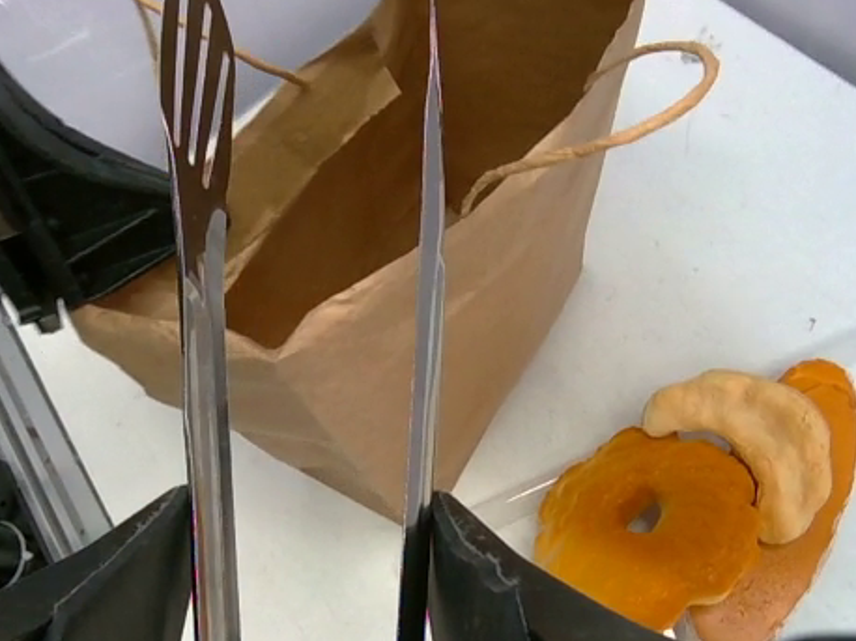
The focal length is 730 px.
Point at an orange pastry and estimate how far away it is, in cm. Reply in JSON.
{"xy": [673, 567], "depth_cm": 40.7}
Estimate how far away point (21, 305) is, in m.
0.311
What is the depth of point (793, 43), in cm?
60.6
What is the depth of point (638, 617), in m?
0.411
